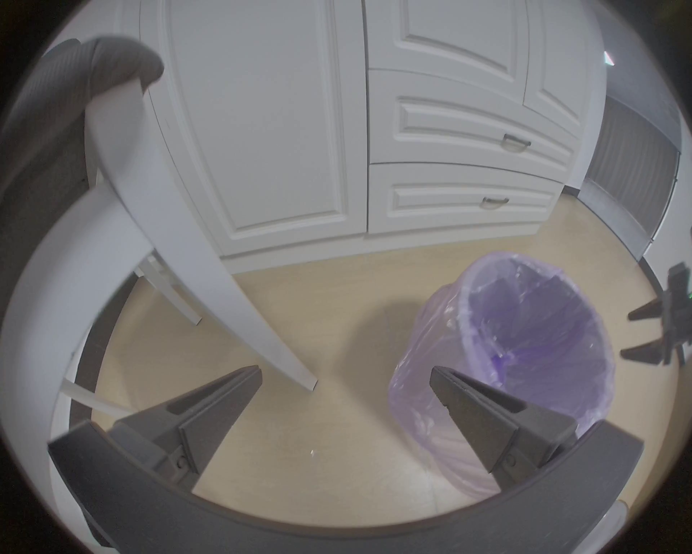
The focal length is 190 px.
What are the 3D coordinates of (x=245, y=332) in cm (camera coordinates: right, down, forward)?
(-7.9, 4.3, 13.3)

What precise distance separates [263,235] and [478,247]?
670mm

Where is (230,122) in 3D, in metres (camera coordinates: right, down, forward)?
(-0.208, -0.281, 0.243)

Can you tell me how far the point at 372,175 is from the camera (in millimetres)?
371

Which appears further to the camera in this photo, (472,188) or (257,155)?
(472,188)

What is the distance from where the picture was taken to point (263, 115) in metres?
0.250

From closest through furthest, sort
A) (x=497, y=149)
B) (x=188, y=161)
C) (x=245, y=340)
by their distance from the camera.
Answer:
(x=245, y=340) → (x=188, y=161) → (x=497, y=149)

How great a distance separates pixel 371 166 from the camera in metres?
0.355

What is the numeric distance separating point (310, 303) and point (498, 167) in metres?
0.616

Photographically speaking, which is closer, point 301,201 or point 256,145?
point 256,145

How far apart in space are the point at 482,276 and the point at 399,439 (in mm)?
297

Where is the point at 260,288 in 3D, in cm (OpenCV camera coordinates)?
(-23.9, 3.0, 49.8)

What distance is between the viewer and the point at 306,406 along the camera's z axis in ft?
0.994

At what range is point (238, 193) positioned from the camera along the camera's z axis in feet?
1.158

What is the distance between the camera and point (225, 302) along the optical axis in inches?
4.31

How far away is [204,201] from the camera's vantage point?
34.4 centimetres

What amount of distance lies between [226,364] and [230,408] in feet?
1.284

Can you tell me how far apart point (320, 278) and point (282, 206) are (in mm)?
212

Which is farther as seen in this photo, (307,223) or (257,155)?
(307,223)

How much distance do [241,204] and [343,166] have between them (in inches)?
9.49

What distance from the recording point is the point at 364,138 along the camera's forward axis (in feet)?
1.020

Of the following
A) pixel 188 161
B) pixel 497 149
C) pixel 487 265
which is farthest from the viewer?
pixel 497 149

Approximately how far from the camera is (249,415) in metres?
0.288
